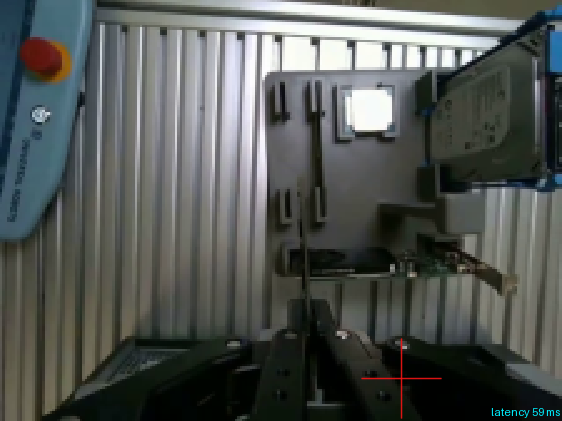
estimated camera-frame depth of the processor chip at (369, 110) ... 35.5cm.
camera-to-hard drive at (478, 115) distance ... 28.6cm.
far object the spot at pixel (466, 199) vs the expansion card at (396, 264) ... The expansion card at (396, 264).
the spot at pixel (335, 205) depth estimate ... 37.0cm.
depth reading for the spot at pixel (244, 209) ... 37.1cm.
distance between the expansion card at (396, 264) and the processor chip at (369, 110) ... 16.0cm.
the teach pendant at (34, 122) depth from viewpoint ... 31.6cm.
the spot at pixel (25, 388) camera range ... 36.1cm.
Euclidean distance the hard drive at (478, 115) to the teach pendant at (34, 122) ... 39.3cm.
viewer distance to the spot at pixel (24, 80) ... 31.3cm.
